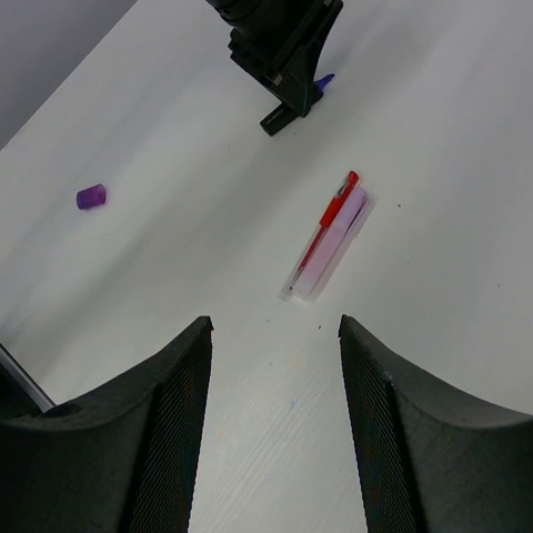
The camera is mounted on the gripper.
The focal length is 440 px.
[request] In a left-right mirrored copy of this photo, which side shows the small purple cap near column 90, row 197, left or right?
[reply] Right
[request] If the image were cropped to keep only x >= width / 2, would the small purple cap near column 90, row 197 be cut out?
[reply] Yes
